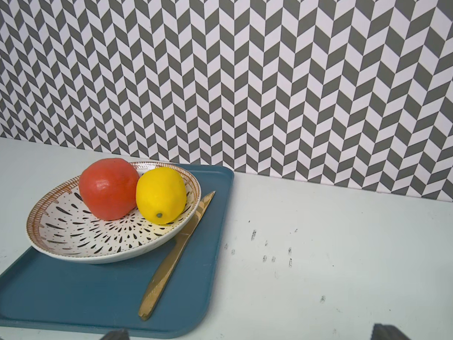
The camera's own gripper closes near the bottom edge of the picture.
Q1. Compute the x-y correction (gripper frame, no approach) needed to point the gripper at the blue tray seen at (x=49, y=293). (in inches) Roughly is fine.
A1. The gripper should go 7 in to the left and 5 in down.

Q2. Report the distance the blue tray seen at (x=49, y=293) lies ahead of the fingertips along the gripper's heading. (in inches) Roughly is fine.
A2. Still 5 in.

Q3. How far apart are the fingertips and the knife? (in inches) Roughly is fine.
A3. Around 7 in to the knife.

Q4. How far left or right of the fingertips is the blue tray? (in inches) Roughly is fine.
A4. Close to 7 in to the left.

